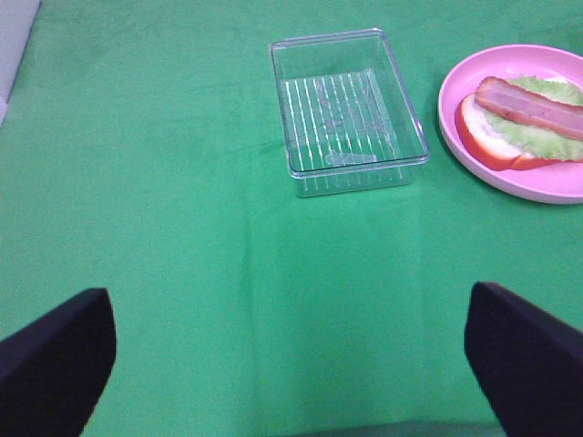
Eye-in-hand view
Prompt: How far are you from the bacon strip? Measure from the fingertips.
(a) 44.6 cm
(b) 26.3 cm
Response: (a) 44.6 cm

